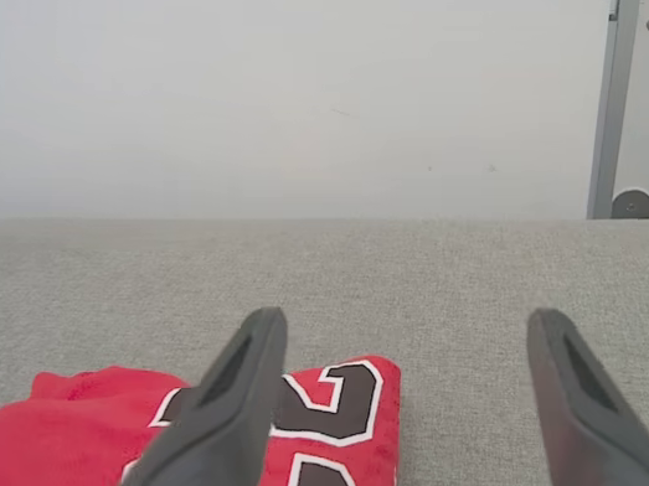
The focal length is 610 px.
[request] Say the depth of the thin metal post seen at [623, 8].
[reply] 53.6 cm.
[request] Compute the depth of point [554, 212] in camera coordinates.
[reply] 61.6 cm.
[request] Let me know the depth of point [550, 148].
[reply] 58.6 cm.
[request] how far between the thin metal post seen at [623, 8] and point [57, 182]
[reply] 62.9 cm.
[request] point [49, 29] further than 30 cm from cam
(Y/N)
[reply] Y.
